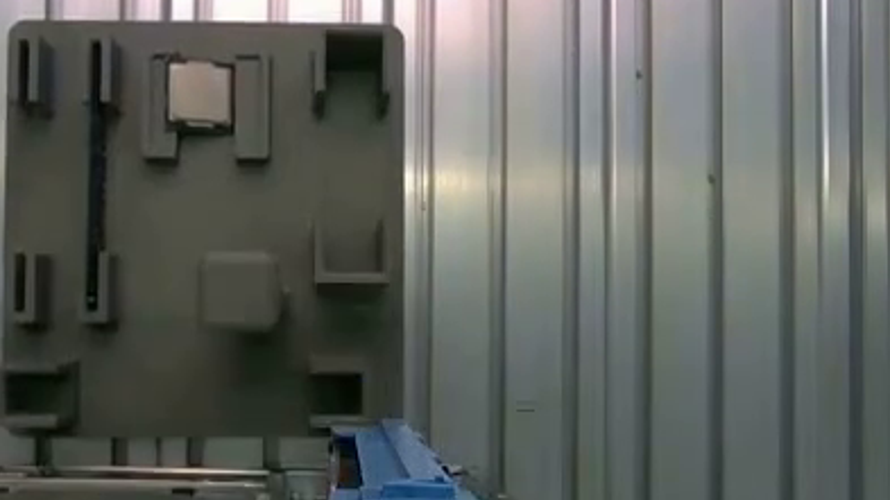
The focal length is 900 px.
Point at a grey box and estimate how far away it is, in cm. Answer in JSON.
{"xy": [204, 170], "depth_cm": 47.0}
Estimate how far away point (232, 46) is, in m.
0.473
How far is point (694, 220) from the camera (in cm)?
49.0
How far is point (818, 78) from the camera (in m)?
0.495
